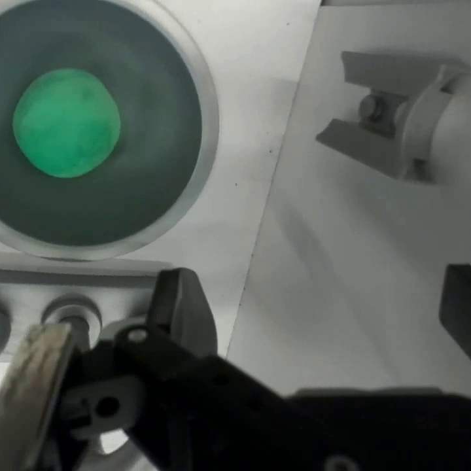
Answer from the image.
A gripper closing on the green ball needs an opening of about 6 centimeters.
